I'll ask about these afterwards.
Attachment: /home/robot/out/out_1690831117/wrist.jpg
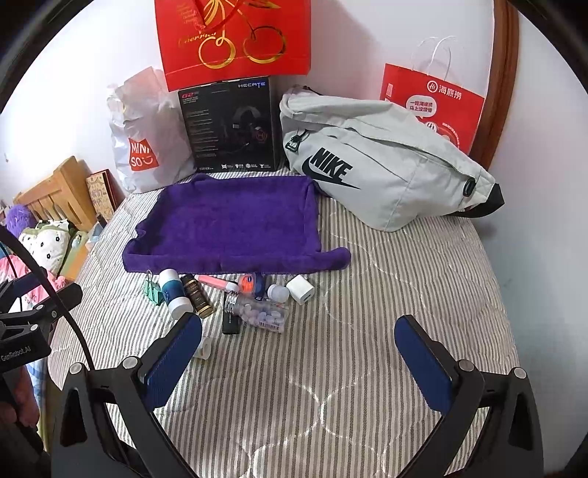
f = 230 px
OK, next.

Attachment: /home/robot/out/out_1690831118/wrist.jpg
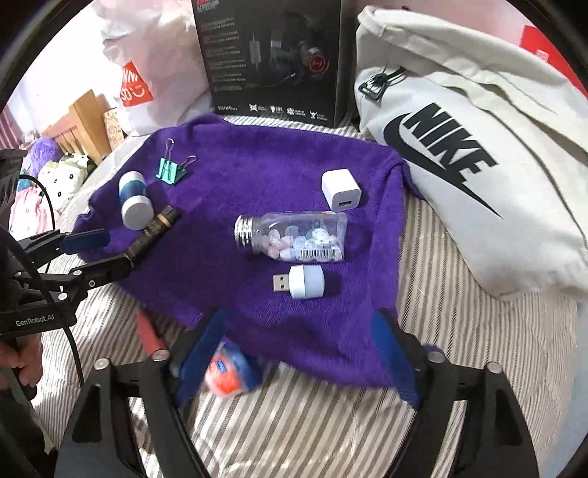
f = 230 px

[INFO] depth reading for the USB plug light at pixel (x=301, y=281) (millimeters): 149
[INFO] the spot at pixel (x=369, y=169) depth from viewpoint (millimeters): 206
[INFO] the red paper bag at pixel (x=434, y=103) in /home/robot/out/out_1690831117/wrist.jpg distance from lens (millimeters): 330
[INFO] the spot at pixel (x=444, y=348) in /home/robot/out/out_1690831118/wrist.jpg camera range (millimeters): 141
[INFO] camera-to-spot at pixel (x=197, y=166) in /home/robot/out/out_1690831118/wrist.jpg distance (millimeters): 247
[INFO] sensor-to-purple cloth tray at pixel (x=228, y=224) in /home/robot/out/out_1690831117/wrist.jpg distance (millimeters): 402
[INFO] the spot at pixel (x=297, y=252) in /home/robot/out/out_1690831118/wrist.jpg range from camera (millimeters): 164
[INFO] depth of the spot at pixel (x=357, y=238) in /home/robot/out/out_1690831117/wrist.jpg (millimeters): 383
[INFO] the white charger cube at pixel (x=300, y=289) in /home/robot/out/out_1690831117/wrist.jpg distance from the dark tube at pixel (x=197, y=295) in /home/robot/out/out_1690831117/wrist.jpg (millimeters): 152
